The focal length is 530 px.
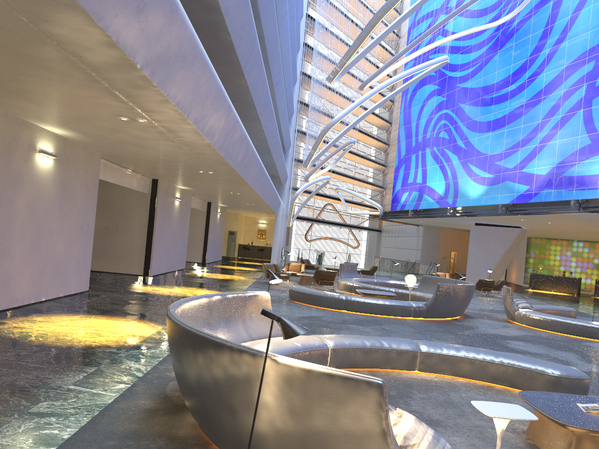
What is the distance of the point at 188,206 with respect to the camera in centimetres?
2349

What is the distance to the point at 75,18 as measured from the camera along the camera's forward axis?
460 centimetres

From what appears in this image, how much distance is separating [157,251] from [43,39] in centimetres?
1439

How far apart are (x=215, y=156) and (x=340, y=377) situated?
9536mm

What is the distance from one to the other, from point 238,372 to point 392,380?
13.0 ft

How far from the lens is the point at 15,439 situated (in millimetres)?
4022

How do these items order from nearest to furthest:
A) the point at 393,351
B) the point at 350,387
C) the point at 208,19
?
the point at 350,387 → the point at 393,351 → the point at 208,19

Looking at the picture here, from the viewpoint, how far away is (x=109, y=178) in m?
14.8

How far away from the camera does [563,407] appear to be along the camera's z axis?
196 inches

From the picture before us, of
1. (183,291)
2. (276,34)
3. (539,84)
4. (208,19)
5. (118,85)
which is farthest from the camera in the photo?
(539,84)

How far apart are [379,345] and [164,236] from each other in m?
13.9

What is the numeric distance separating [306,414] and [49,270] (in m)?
9.37

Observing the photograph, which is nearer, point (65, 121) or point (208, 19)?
point (65, 121)

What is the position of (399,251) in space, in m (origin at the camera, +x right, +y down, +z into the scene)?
(10.45, 2.86, 55.42)

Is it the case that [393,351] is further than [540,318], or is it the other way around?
[540,318]

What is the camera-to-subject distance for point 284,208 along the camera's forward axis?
38.9 metres

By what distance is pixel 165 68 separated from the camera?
6.50 m

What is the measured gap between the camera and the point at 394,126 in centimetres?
6196

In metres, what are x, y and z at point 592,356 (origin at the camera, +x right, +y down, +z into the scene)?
(5.78, 2.61, 10.34)

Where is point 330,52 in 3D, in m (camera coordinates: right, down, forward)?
(2.98, -16.53, 51.42)

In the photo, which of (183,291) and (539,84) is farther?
(539,84)

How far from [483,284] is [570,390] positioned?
62.0 feet

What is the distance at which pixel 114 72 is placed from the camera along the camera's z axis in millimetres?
6122
